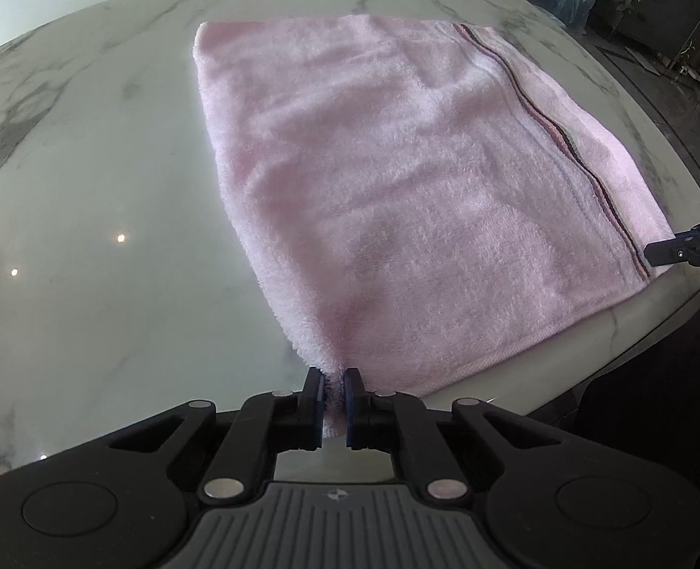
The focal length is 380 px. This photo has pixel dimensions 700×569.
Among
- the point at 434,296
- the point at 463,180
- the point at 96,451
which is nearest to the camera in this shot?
the point at 96,451

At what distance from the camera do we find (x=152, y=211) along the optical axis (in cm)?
19.7

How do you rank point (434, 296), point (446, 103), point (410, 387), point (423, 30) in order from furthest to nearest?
point (423, 30) → point (446, 103) → point (434, 296) → point (410, 387)

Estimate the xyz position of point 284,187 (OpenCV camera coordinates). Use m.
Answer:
(-0.036, -0.053, 0.201)

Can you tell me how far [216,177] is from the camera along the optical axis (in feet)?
0.701

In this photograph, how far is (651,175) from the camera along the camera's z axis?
31.4 cm

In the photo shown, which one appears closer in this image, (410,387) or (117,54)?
(410,387)

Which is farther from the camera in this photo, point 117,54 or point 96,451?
point 117,54

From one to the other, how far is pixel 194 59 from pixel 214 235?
19.0 cm

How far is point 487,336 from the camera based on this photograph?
0.619ft

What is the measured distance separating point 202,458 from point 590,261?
0.254 meters

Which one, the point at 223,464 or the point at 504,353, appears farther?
the point at 504,353

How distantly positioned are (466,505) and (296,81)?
0.900 feet

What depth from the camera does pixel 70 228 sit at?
18.4 centimetres

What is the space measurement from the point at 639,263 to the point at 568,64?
12.83 inches

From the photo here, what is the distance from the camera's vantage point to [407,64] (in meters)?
0.278

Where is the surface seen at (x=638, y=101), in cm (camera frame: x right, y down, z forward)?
(150.0, -94.1, 136.6)

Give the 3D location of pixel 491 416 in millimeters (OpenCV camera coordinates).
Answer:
(37, 34, 90)

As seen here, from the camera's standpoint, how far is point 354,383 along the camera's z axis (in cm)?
12.6

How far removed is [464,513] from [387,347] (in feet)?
0.402

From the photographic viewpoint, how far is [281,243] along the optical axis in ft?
0.608

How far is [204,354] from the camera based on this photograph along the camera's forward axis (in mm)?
169

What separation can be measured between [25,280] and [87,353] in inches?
2.81
